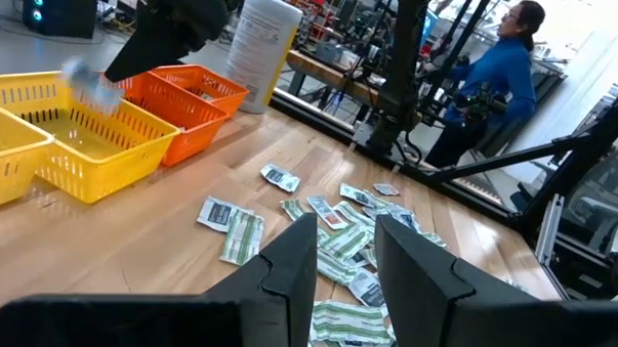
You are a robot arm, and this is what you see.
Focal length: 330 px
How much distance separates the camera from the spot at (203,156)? 46.1 centimetres.
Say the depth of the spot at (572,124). 354.2 centimetres.
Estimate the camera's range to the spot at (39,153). 25.8 centimetres.
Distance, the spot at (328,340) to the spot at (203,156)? 29.6 centimetres.
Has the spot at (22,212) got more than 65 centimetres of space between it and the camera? No.
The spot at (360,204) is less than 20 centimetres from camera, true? No.
